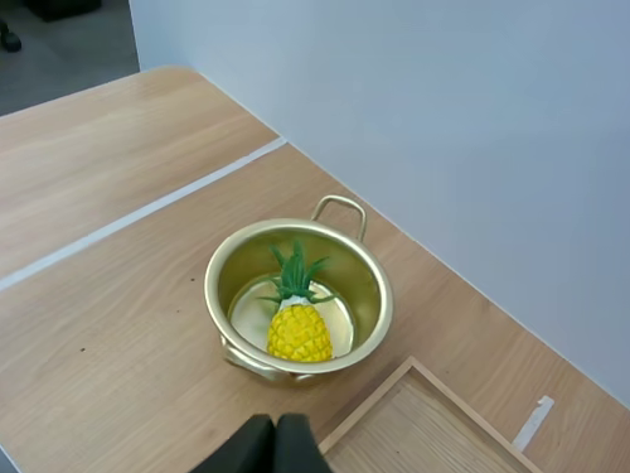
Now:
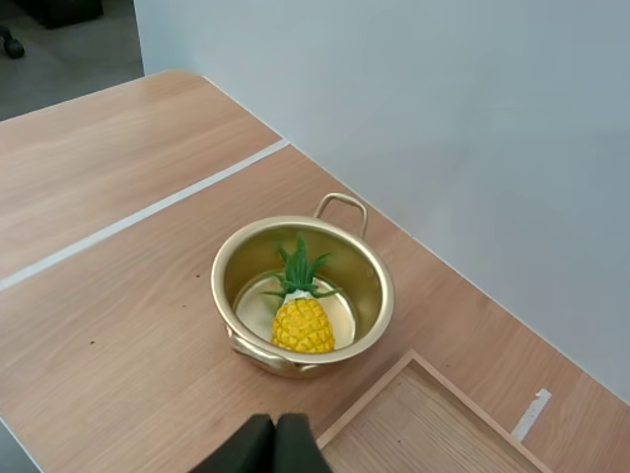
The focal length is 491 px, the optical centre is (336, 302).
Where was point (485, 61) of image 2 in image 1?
[488, 59]
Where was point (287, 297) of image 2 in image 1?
[283, 303]
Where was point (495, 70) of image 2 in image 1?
[499, 68]
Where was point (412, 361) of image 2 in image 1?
[411, 368]
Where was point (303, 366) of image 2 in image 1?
[298, 376]
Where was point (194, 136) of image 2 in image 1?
[190, 135]
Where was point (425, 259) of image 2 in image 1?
[425, 261]
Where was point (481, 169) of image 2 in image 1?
[484, 171]
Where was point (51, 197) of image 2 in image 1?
[42, 198]
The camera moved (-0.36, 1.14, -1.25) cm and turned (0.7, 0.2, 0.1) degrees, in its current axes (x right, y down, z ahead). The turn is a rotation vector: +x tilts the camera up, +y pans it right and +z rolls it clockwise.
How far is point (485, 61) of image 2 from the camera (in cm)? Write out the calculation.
Same point in image 1: (488, 59)
Lens distortion: small
Corrected for the turn = (488, 59) rotated by (-0.7, -0.2, -0.1) degrees = (485, 66)
Disparity in y = 66 - 61 = 5 px, too small to triangulate
Estimated depth: about 42.8 cm
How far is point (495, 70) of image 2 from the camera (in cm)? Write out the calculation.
Same point in image 1: (499, 68)
Lens distortion: small
Corrected for the turn = (499, 68) rotated by (-0.7, -0.2, -0.1) degrees = (496, 75)
Disparity in y = 75 - 70 = 5 px, too small to triangulate
Estimated depth: about 42.6 cm
